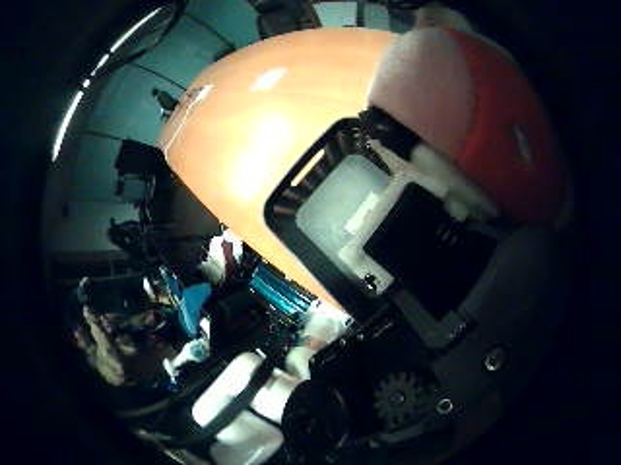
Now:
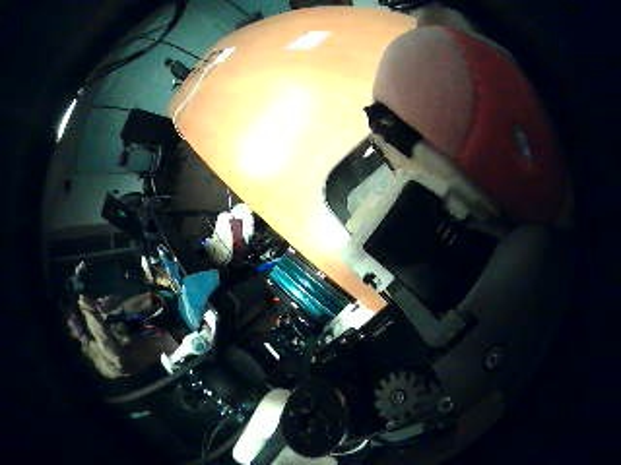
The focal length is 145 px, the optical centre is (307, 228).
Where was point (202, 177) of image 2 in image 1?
[195, 206]
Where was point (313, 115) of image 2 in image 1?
[270, 154]
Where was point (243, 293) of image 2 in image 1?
[232, 302]
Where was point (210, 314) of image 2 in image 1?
[205, 322]
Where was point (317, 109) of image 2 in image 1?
[273, 148]
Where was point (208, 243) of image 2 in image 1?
[203, 265]
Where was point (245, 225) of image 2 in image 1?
[235, 247]
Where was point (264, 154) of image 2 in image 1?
[239, 187]
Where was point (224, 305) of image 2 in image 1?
[216, 312]
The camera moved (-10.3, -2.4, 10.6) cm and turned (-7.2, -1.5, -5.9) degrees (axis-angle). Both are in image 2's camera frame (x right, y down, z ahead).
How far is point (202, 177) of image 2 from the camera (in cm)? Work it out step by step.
Match in image 1: (195, 206)
Lens distortion: too large to triangulate
Depth by eye ≈ 181.5 cm
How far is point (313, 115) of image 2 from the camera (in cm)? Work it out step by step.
Match in image 1: (270, 154)
Lens distortion: too large to triangulate
Depth by eye ≈ 33.0 cm
